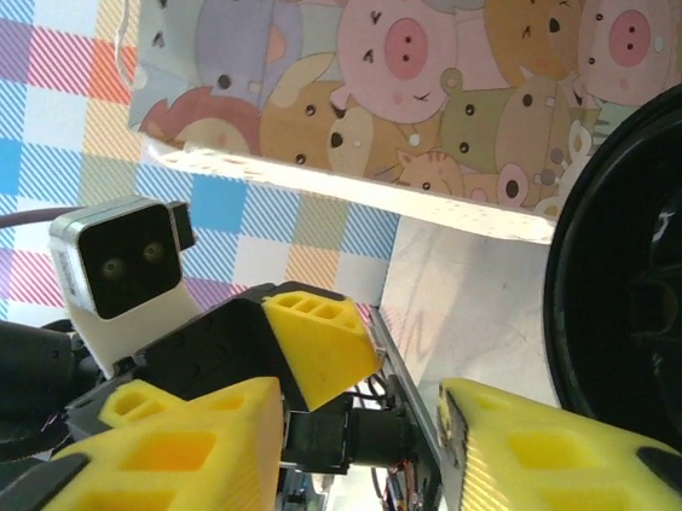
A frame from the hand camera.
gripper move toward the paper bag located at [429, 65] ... right by 33 mm / up by 42 mm / forward by 155 mm
